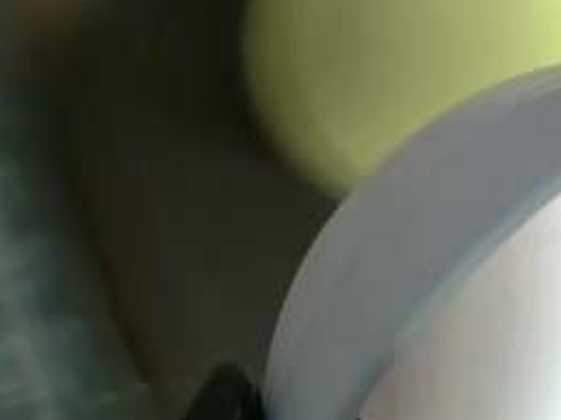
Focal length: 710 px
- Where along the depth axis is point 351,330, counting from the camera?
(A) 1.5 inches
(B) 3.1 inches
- B
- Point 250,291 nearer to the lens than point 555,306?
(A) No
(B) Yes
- A
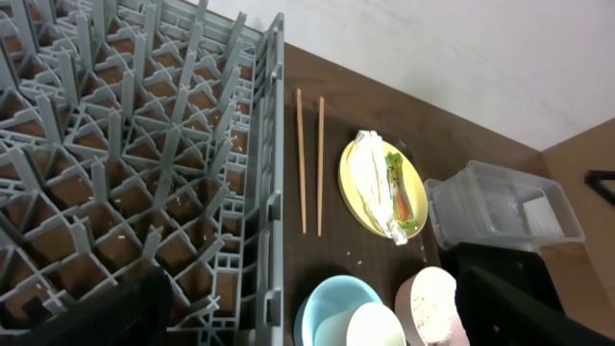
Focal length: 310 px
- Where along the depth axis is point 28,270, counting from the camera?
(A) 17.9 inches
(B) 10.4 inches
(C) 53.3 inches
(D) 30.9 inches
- B
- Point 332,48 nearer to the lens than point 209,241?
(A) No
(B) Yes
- A
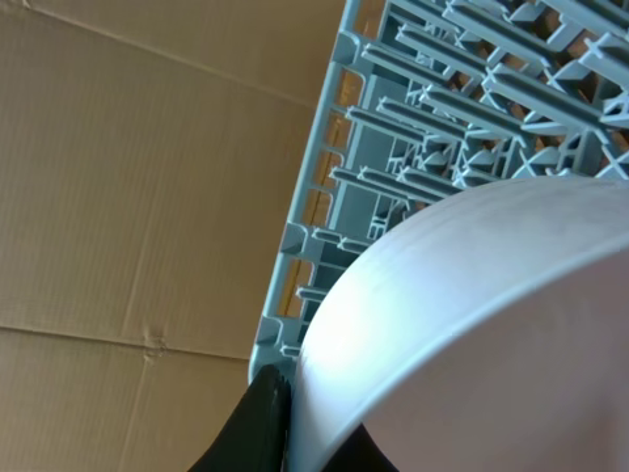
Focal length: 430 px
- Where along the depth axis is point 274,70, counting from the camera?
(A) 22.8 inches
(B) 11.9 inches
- A
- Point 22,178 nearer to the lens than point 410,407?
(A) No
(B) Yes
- A
